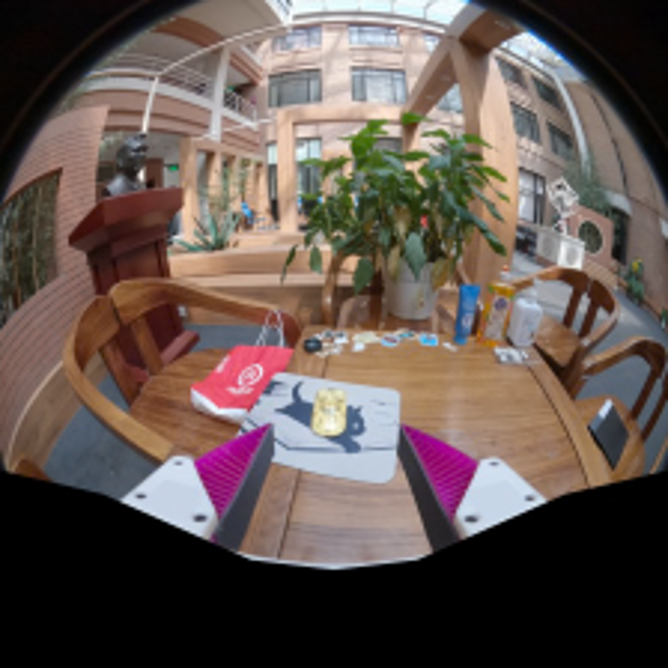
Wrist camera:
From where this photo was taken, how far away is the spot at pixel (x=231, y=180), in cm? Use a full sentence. From where the picture was taken, the spot at pixel (x=231, y=180) is about 520.9 cm away.
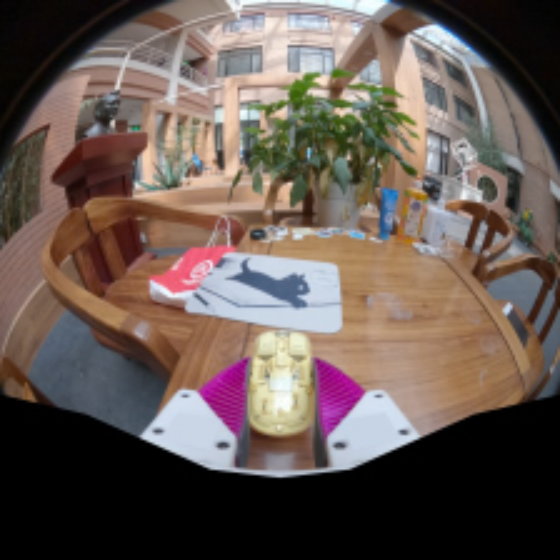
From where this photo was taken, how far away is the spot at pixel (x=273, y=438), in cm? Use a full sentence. From where the picture was taken, the spot at pixel (x=273, y=438) is about 17.5 cm away.
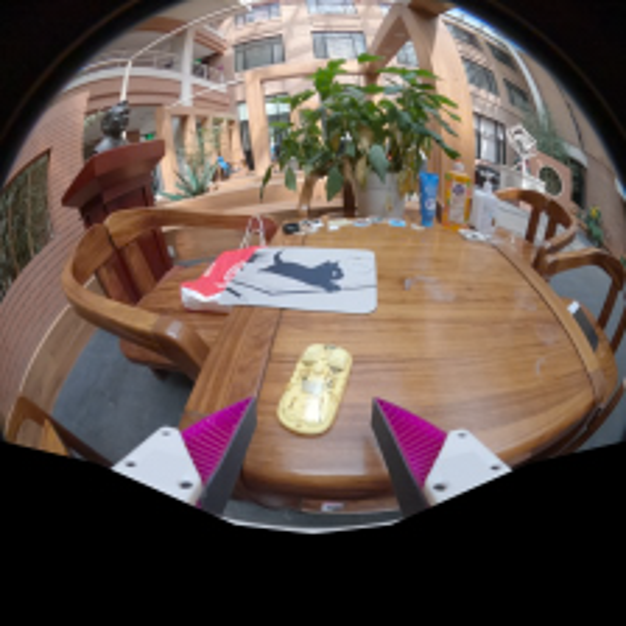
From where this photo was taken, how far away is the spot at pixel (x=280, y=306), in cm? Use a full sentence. From where the picture was taken, the spot at pixel (x=280, y=306) is about 36.2 cm away.
